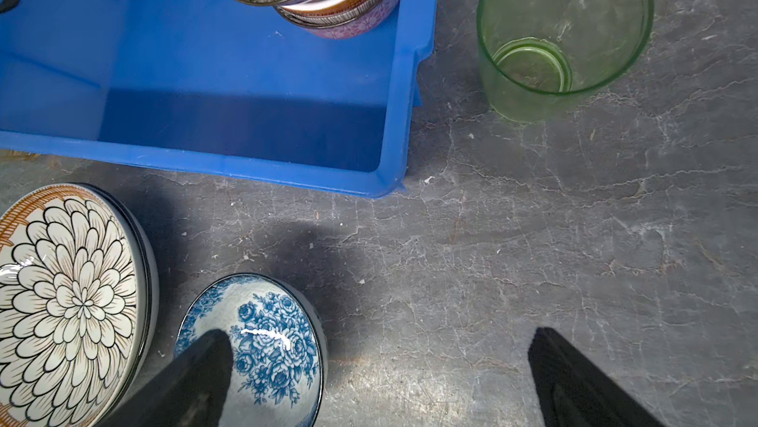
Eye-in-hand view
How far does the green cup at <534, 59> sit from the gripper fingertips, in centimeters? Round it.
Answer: 24
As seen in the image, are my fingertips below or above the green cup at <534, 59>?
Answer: below
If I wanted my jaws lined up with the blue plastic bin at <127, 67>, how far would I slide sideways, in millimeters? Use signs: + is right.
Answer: -269
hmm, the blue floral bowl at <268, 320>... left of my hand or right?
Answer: left
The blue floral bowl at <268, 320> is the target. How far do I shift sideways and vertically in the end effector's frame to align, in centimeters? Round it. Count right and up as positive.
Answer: [-9, -14]
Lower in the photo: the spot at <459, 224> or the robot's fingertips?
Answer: the robot's fingertips
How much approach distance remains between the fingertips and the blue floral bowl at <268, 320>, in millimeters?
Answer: 125
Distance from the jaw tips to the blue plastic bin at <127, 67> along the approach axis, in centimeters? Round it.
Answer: 30
